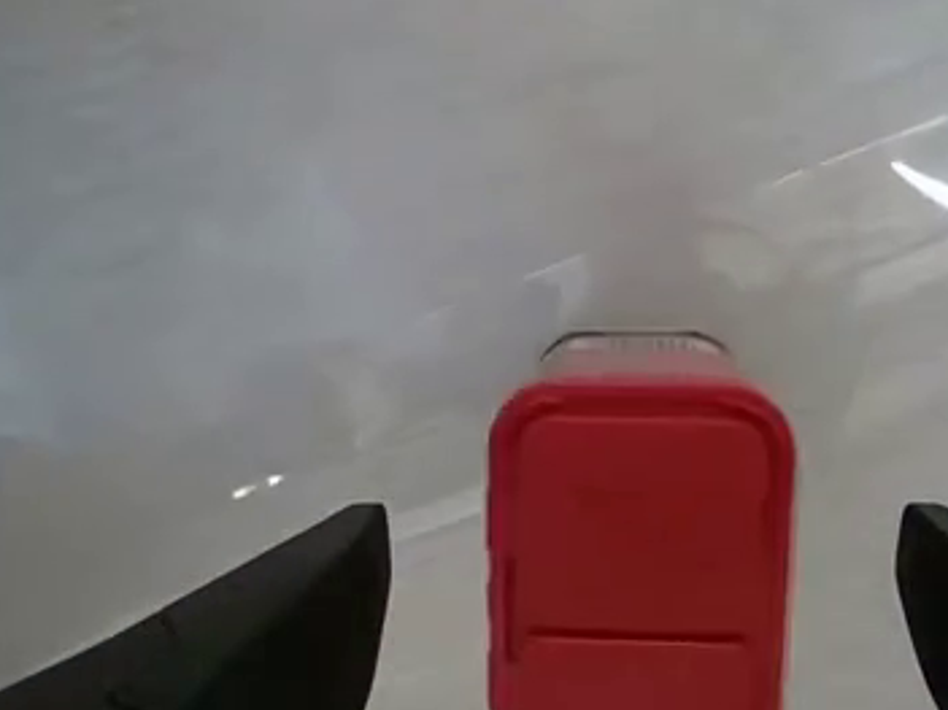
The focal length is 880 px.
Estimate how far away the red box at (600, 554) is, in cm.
13.2
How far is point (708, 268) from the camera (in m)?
0.21
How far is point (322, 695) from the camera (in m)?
0.08
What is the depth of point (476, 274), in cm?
21.2
